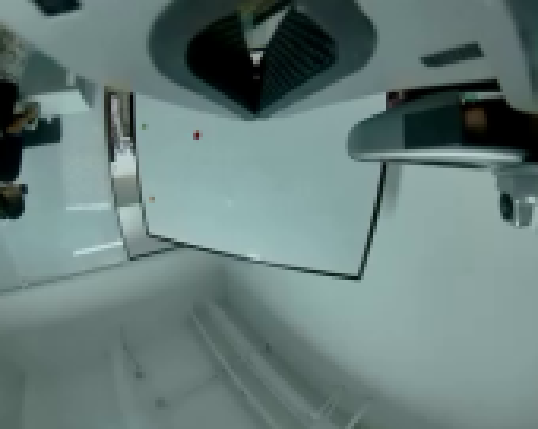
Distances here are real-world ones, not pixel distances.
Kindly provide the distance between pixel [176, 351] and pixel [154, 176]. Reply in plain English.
approx 239.8 cm
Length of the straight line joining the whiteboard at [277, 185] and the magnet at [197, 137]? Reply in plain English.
About 41.4 cm apart.
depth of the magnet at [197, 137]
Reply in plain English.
Close to 74.4 cm.
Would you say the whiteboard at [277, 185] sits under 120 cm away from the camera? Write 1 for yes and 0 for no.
1
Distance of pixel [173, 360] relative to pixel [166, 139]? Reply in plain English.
The distance is about 258.5 cm.
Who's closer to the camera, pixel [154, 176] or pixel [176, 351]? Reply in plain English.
Should be pixel [154, 176].
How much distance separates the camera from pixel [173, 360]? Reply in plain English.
About 185.2 cm from the camera.
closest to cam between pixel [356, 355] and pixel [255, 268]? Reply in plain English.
Pixel [356, 355], I think.
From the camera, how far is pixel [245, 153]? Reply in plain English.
70.9 cm or so.
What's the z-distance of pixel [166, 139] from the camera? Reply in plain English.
Close to 79.0 cm.
